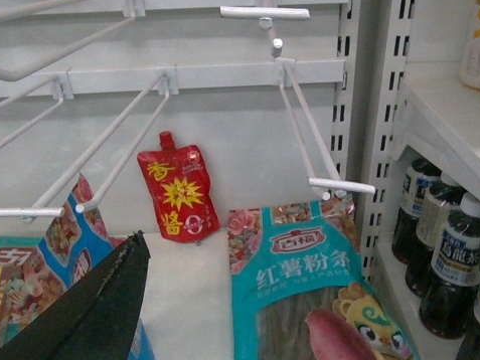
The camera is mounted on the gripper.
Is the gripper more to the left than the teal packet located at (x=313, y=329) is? yep
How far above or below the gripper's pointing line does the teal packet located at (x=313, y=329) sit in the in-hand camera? down 12.1 in
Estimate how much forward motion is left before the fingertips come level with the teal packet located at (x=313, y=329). approx. 8.2 in
